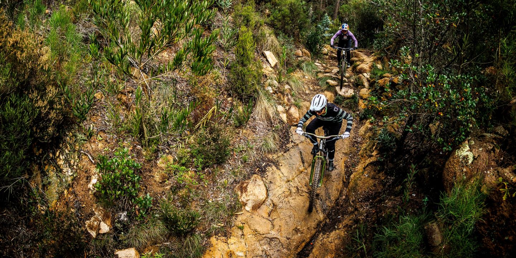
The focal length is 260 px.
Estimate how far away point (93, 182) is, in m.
4.770
